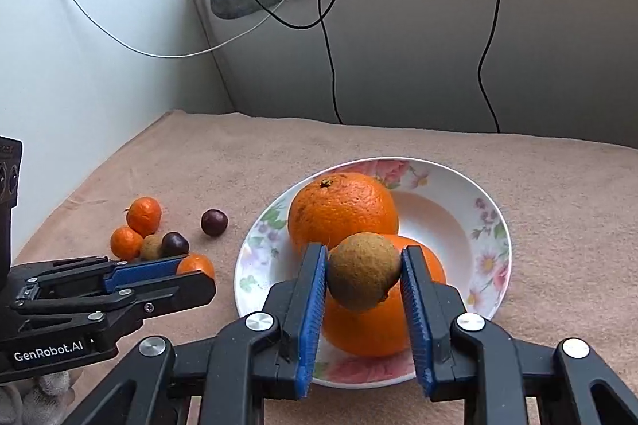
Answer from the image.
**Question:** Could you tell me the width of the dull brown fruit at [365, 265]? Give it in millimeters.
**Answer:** Approximately 26mm.

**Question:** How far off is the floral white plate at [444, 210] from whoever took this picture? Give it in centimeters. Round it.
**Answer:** Approximately 25cm.

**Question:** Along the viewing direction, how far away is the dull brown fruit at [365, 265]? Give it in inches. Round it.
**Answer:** Approximately 4in.

